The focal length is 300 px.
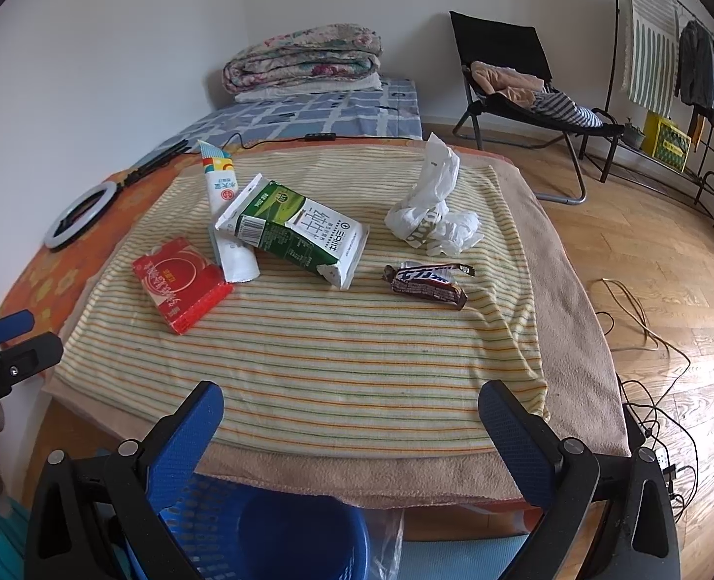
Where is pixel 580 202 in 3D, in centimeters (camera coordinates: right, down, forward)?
(93.5, -37.0, 97.6)

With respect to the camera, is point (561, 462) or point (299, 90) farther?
point (299, 90)

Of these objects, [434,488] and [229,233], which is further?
[229,233]

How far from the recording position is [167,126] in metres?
0.94

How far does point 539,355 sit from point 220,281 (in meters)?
0.31

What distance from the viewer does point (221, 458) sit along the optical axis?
189mm

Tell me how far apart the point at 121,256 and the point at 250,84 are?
117.6 centimetres

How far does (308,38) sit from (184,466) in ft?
4.64

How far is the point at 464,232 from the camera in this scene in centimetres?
30.2

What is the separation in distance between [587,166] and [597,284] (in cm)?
109.6

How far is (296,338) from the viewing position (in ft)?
0.83

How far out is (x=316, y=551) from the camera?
0.34 meters

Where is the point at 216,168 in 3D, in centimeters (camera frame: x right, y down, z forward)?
(-15.9, -14.0, 30.0)

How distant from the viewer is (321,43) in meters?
0.94

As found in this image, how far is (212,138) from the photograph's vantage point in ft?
2.59

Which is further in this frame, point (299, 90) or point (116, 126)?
point (299, 90)

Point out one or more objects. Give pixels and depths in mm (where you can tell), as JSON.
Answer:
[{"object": "brown candy bar wrapper", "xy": [427, 283], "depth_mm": 265}, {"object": "green milk carton", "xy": [294, 229], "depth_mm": 273}, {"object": "red carton", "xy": [180, 283], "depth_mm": 278}, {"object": "white tube", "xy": [223, 187], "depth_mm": 298}, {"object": "black chair", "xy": [501, 46]}, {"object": "crumpled white bag", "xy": [432, 214], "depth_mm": 301}]

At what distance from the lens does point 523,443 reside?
0.07 m
